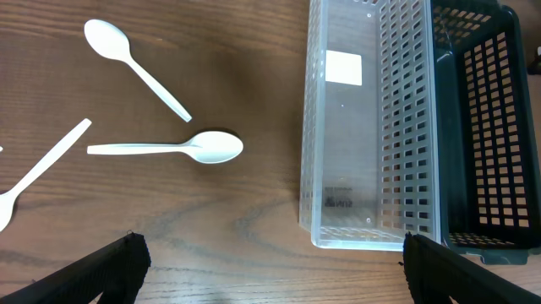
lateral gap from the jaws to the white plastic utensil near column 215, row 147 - Left: 6.6 cm
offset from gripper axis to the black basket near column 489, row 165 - Right: 27.5 cm, down: 9.5 cm
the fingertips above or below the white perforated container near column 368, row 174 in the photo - Below
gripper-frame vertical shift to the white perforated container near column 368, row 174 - Down: 10.9 cm
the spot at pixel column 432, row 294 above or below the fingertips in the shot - Below
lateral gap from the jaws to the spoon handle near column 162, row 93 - Left: 12.8 cm
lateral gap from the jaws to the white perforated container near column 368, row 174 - Right: 12.4 cm
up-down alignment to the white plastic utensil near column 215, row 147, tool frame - Down: 6.1 cm
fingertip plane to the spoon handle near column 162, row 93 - 24.6 cm
